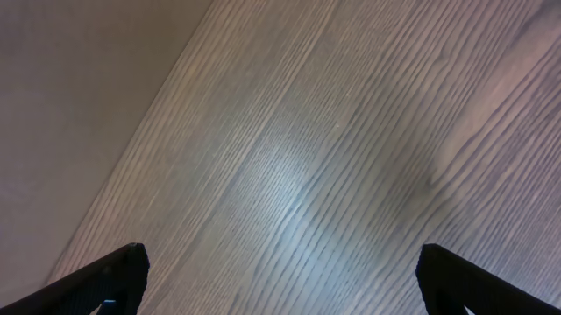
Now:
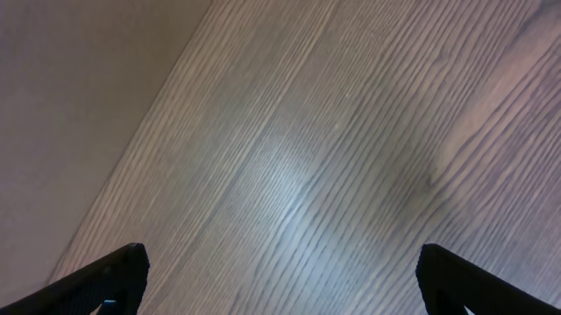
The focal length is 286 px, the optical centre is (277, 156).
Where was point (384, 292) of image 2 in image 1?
[384, 293]
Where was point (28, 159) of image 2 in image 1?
[27, 158]
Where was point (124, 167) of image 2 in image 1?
[124, 166]
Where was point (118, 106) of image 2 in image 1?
[118, 105]
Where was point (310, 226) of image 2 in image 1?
[310, 226]
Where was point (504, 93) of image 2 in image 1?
[504, 93]
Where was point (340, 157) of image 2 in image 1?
[340, 158]
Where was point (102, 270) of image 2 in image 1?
on the gripper
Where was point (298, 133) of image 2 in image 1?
[298, 133]
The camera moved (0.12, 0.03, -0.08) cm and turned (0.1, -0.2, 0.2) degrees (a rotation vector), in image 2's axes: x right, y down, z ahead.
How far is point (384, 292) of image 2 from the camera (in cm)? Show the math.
In image 1: (384, 293)
Lens distortion: small
Without the rotation = (384, 293) rotated by (-0.1, 0.2, -0.2) degrees = (386, 293)
Parallax in x = 386 - 384 = 2 px, too small to triangulate
Depth ≈ 33.1 cm
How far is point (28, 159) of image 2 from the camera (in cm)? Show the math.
In image 1: (27, 158)
Lens distortion: small
Without the rotation = (27, 158) rotated by (-0.1, 0.2, -0.2) degrees = (29, 159)
Parallax in x = 29 - 28 = 1 px, too small to triangulate
Depth ≈ 31.1 cm
